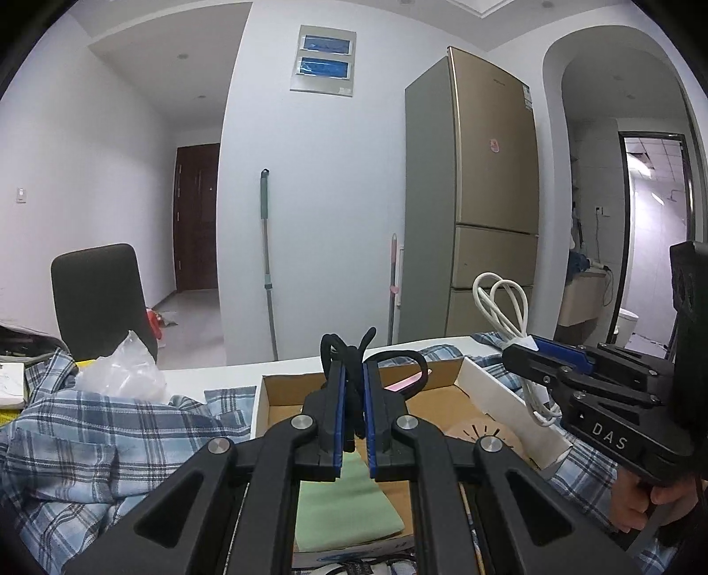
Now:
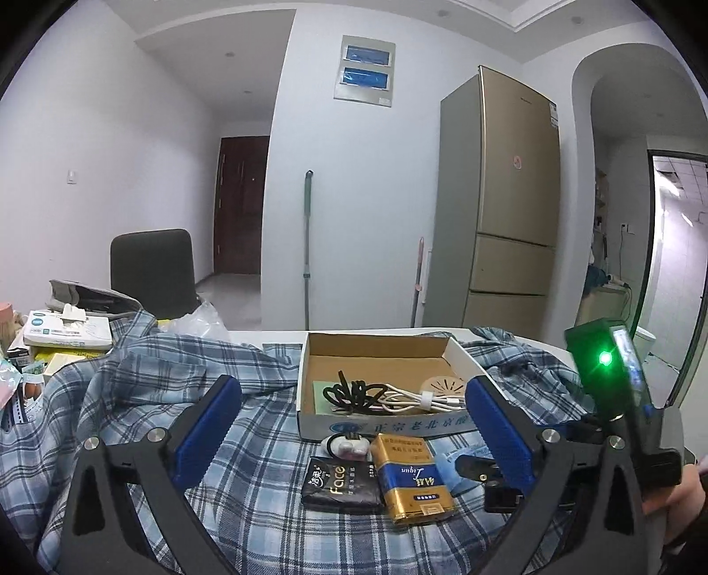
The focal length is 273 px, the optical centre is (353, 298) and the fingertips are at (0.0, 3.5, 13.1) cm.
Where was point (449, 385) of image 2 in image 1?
[480, 433]
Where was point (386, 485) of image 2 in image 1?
out of view
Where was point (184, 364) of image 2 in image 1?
[86, 444]
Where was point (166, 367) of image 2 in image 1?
[65, 448]
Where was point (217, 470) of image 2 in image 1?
out of view
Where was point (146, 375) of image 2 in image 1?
[44, 462]
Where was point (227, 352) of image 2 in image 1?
[146, 419]
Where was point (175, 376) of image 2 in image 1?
[80, 461]
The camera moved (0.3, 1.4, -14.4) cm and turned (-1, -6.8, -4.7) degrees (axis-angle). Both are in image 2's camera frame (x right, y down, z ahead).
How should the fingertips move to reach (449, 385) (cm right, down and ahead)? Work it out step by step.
Same point in image 1: (480, 433)
Lens distortion: too large to triangulate
Depth by eye ≈ 34.2 cm
Right of the camera ≈ 13.1 cm
Down from the camera ≈ 11.9 cm
From the fingertips = (right, down, depth) − fingertips = (13.1, 11.9, 34.2) − (0.0, 3.5, 13.1) = (13.1, 8.4, 21.1) cm
Would closing now pinch that exact spot? no
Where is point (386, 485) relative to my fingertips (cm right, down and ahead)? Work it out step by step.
Same point in image 1: out of view, so can't triangulate
Depth by eye ≈ 17.1 cm
Right of the camera ≈ 2.5 cm
Down from the camera ≈ 14.2 cm
From the fingertips = (right, down, depth) − fingertips = (2.5, 14.2, 17.1) − (0.0, 3.5, 13.1) = (2.5, 10.7, 4.0) cm
Would closing now pinch that exact spot? no
